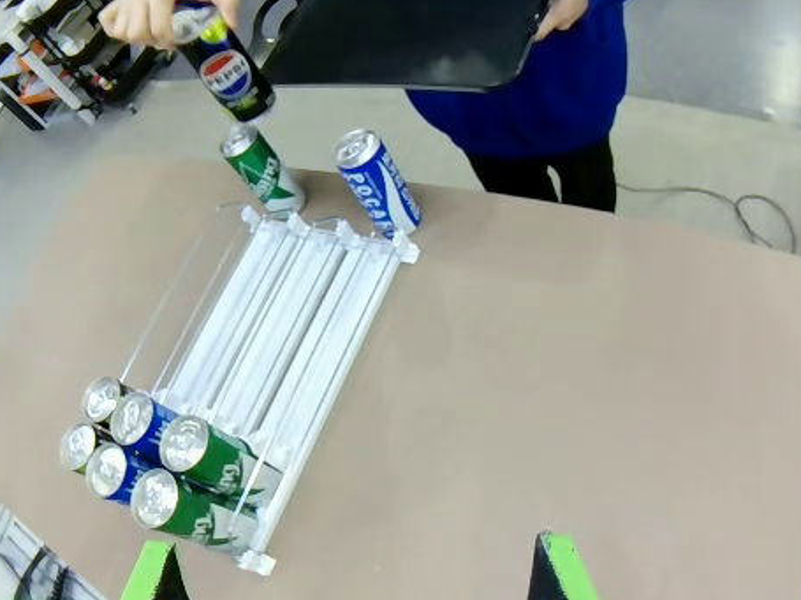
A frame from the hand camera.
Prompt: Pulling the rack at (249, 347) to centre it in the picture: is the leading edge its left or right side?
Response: Right

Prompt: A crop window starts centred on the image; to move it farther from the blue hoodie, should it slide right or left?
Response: Left

